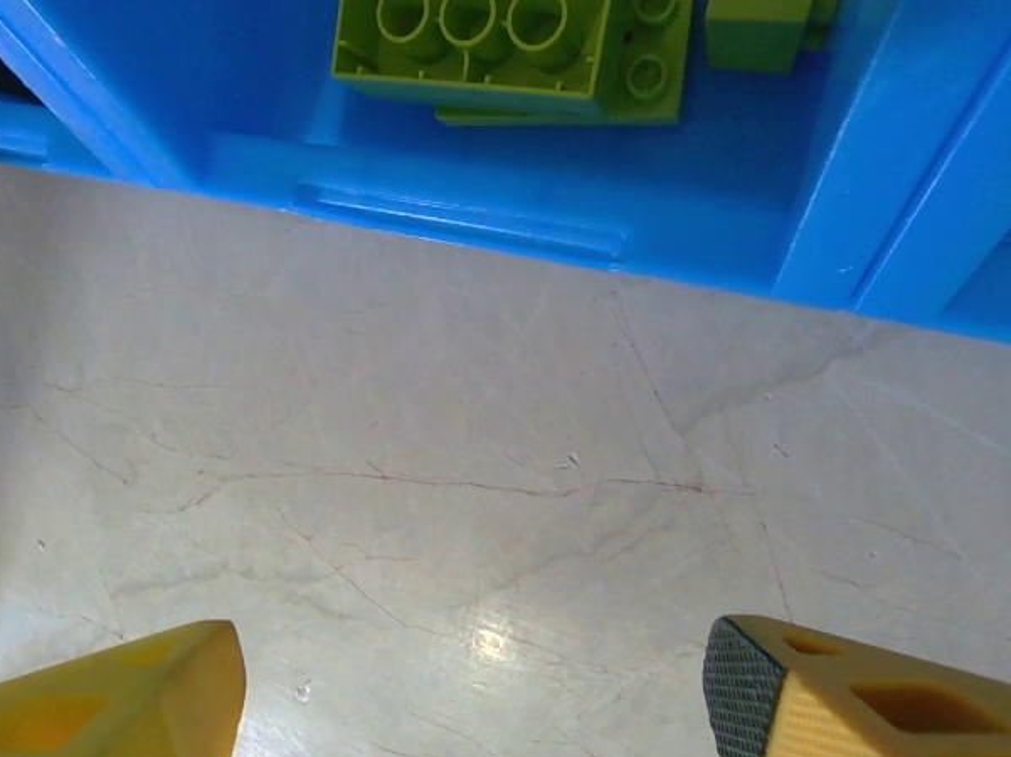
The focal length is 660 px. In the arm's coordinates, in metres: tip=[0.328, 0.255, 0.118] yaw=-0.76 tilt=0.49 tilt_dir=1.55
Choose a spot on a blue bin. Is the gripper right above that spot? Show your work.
Blue bin: pixel (160, 96)
Going straight down, the gripper lands at: (596, 491)
Offset right in the picture ≈ -0.078 m
Offset up in the picture ≈ 0.095 m
Picture right, in the arm's axes = (cos(yaw), sin(yaw)) = (cos(-0.76), sin(-0.76)) = (0.725, -0.689)
Picture up, in the arm's axes = (-sin(yaw), cos(yaw)) = (0.689, 0.725)
Move = offset right × picture right + offset up × picture up = -0.078 × (0.725, -0.689) + 0.095 × (0.689, 0.725) = (0.009, 0.123) m
New position = tip + move = (0.328, 0.255) + (0.009, 0.123) = (0.337, 0.378) m
Length of the move = √(0.009² + 0.123²) = 0.123 m
Lined up (within 0.02 m)? 0.123 ≥ 0.02, so no
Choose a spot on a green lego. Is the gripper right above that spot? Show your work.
Green lego: pixel (481, 54)
Going straight down, the gripper lands at: (596, 491)
Offset right in the picture ≈ -0.019 m
Offset up in the picture ≈ 0.107 m
Picture right, in the arm's axes = (cos(yaw), sin(yaw)) = (cos(-0.76), sin(-0.76)) = (0.725, -0.689)
Picture up, in the arm's axes = (-sin(yaw), cos(yaw)) = (0.689, 0.725)
Move = offset right × picture right + offset up × picture up = -0.019 × (0.725, -0.689) + 0.107 × (0.689, 0.725) = (0.060, 0.091) m
New position = tip + move = (0.328, 0.255) + (0.060, 0.091) = (0.388, 0.346) m
Length of the move = √(0.060² + 0.091²) = 0.109 m
Lined up (within 0.02 m)? 0.109 ≥ 0.02, so no
